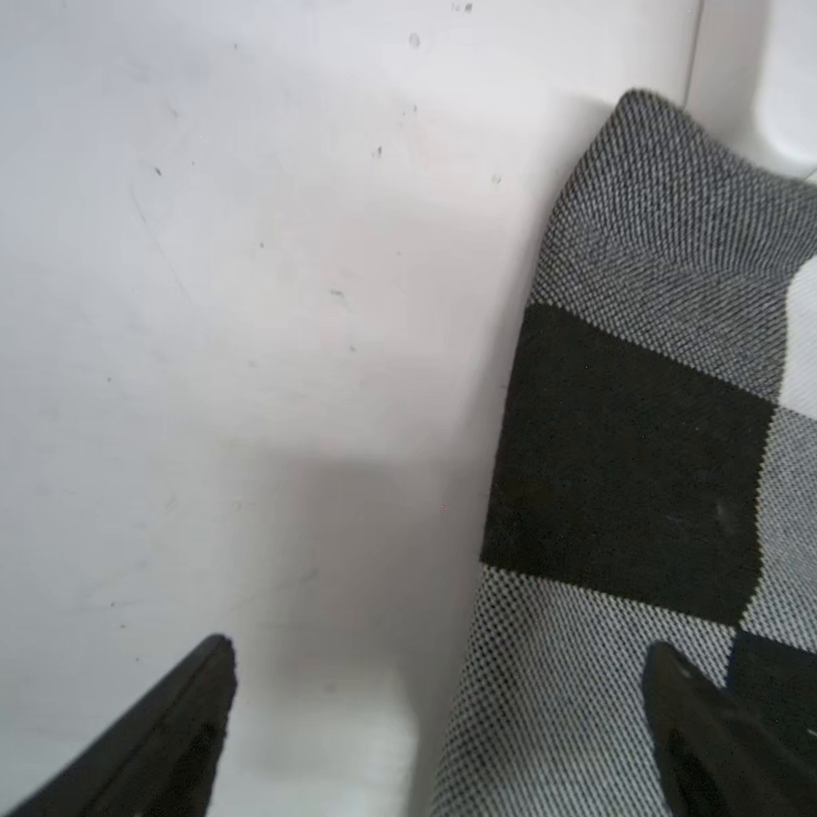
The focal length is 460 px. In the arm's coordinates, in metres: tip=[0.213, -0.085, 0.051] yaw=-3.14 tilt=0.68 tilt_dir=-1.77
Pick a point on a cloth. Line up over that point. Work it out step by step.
Cloth: pixel (730, 508)
Spot straight below the gripper: (419, 608)
Error right in the image ≈ 0.096 m
Error up in the image ≈ 0.028 m
Image right, in the arm's axes = (cos(yaw), sin(yaw)) = (cos(-3.14), sin(-3.14)) = (-1.000, -0.002)
Image up, in the arm's axes = (-sin(yaw), cos(yaw)) = (0.002, -1.000)
Move = error right × image right + error up × image up = 0.096 × (-1.000, -0.002) + 0.028 × (0.002, -1.000) = (-0.096, -0.028) m
Goal = tip + move = (0.213, -0.085) + (-0.096, -0.028) = (0.117, -0.113) m
Length of the move = √((-0.096)² + (-0.028)²) = 0.100 m
Lined up to begin with (within 0.02 m)? 0.100 ≥ 0.02, so no
